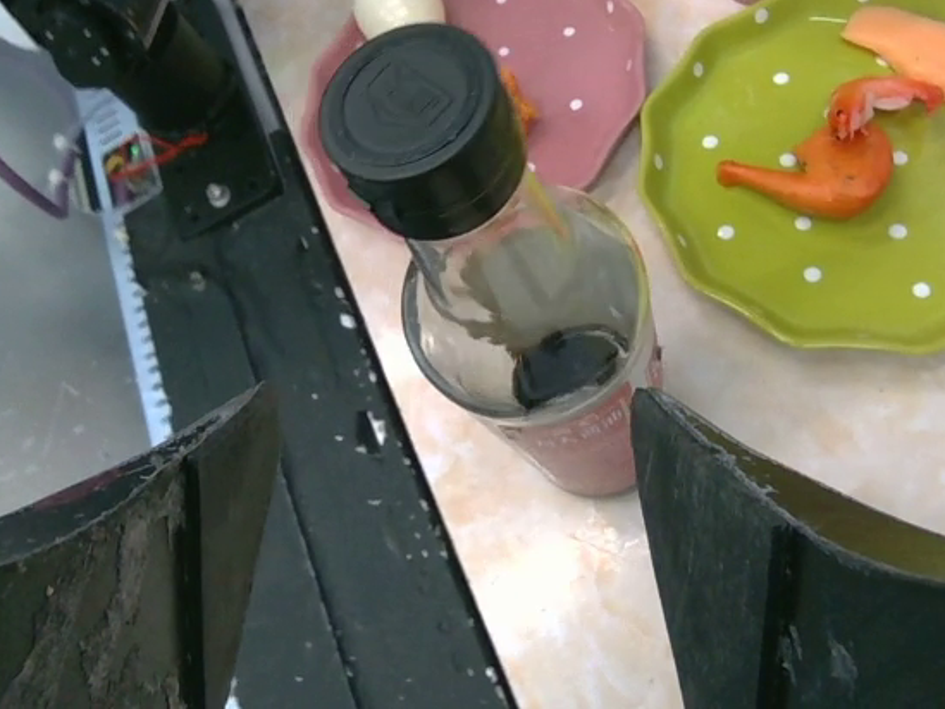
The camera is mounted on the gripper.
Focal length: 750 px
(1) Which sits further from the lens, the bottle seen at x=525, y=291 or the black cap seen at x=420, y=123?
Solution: The bottle
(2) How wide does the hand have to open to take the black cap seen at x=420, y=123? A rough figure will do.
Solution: 3 centimetres
